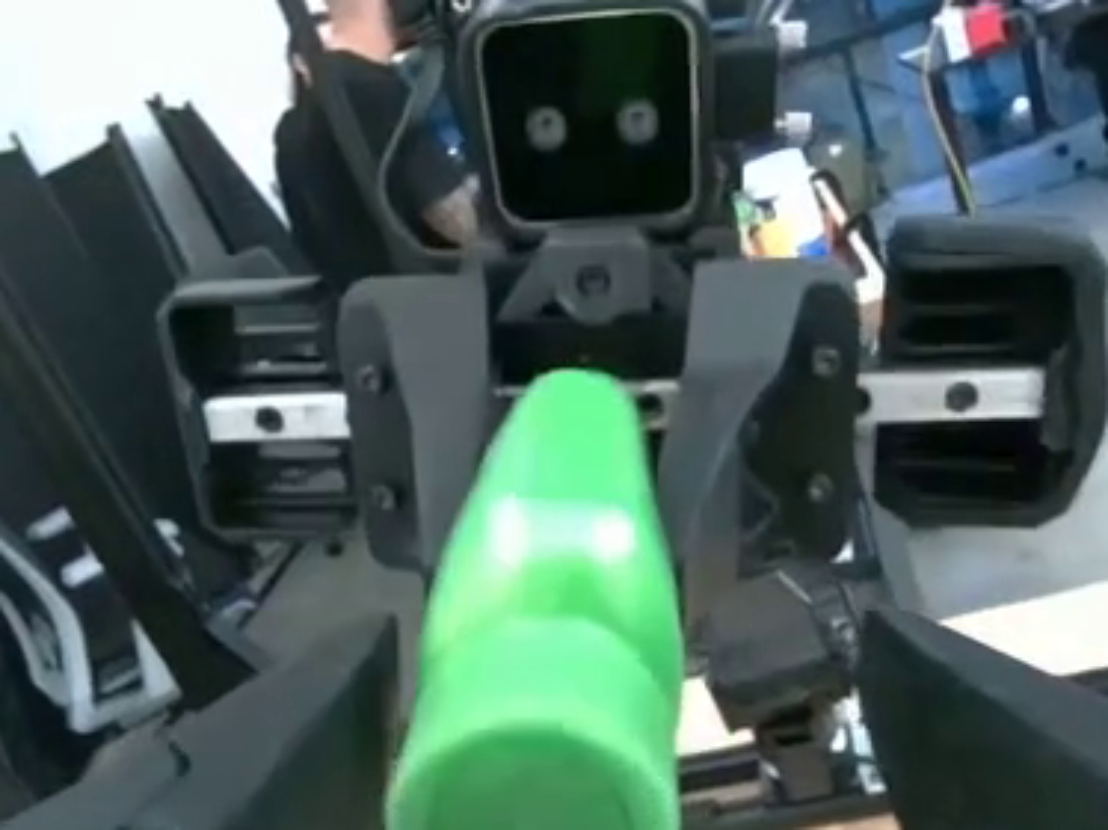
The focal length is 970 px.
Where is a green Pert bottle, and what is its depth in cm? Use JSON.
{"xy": [534, 804], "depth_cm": 6.8}
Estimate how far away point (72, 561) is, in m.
2.181
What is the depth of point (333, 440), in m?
0.211
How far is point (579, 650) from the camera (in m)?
0.076
